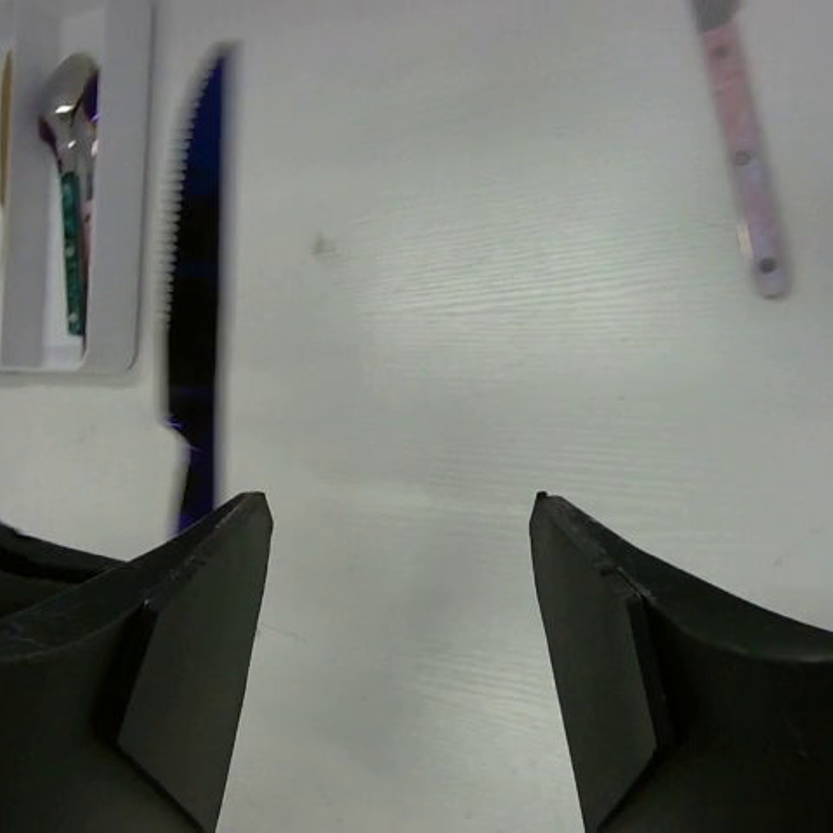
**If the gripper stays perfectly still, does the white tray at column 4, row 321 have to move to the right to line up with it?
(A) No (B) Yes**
B

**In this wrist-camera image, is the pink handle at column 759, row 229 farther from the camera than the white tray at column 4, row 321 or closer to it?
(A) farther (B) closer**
B

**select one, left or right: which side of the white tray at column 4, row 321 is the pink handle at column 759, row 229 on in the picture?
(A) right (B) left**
A

